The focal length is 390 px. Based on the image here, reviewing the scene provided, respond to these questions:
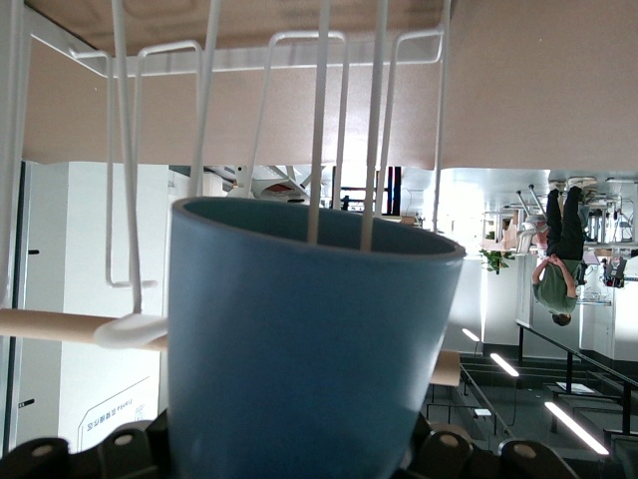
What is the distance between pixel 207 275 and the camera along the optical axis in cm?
8.0

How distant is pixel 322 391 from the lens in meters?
0.080

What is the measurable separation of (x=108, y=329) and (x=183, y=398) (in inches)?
4.22

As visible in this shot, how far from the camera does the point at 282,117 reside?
35.8 cm

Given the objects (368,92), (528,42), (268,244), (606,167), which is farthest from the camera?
(606,167)

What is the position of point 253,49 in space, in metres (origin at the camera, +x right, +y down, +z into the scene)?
(-0.042, -0.119, 0.235)

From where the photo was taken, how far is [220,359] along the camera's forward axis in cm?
8.3

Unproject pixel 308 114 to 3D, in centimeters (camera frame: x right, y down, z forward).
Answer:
(-1.2, -11.8, 35.2)

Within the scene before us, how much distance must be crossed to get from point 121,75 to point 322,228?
16.3 cm

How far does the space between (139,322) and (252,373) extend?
0.124 m

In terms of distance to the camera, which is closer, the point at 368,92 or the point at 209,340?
the point at 209,340

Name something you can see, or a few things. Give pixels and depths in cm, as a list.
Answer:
- cup [300,349]: 7.7 cm

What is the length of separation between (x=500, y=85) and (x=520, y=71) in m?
0.023

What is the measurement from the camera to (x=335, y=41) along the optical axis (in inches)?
8.72

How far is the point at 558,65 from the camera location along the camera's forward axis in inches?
9.52

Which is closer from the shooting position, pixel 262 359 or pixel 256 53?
pixel 262 359

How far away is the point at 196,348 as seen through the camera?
0.086m

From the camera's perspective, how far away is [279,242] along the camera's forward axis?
74 mm
